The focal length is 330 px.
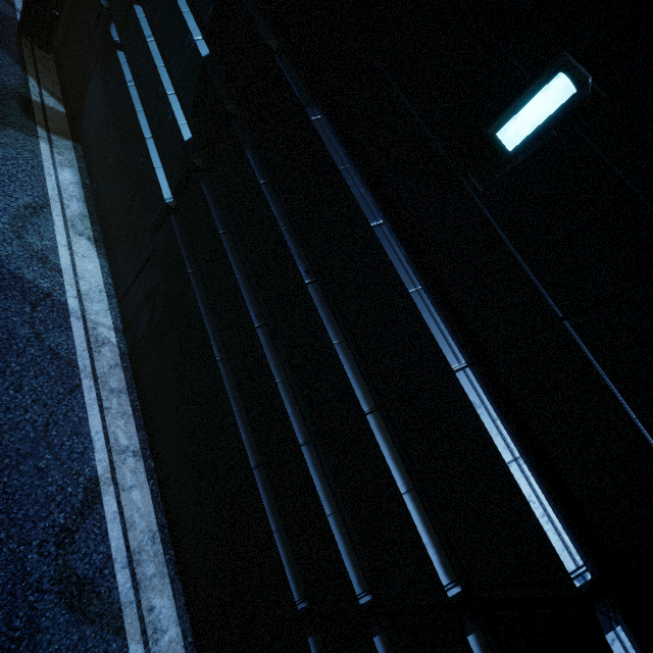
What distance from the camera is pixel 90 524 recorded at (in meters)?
5.04

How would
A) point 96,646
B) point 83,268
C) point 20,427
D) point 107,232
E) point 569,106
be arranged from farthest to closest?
point 107,232
point 83,268
point 20,427
point 96,646
point 569,106

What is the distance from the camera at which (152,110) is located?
228 inches

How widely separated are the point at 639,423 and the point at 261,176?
427cm

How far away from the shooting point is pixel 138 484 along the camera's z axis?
5.75 metres

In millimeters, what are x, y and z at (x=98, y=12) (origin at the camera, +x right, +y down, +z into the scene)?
(-5197, -7151, 7441)

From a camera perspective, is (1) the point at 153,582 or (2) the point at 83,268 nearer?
(1) the point at 153,582

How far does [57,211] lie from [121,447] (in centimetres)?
549

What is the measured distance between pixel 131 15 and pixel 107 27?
1.26 metres

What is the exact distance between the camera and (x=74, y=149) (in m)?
8.56

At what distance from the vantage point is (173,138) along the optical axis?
5320mm

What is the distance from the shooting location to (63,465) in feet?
17.0

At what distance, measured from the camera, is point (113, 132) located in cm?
736

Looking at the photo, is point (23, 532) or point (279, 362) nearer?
point (279, 362)

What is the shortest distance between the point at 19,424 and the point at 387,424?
18.7ft

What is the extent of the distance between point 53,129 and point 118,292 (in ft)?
17.0

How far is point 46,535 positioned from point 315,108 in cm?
672

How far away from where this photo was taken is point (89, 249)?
7.39m

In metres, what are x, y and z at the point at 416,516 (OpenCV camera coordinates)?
(0.78, 1.64, 2.81)

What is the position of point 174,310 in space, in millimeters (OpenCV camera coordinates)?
(-2435, -254, 5246)

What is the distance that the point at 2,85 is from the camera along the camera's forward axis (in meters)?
8.01

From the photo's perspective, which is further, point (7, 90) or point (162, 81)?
point (7, 90)

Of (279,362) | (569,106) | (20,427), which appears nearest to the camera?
(569,106)
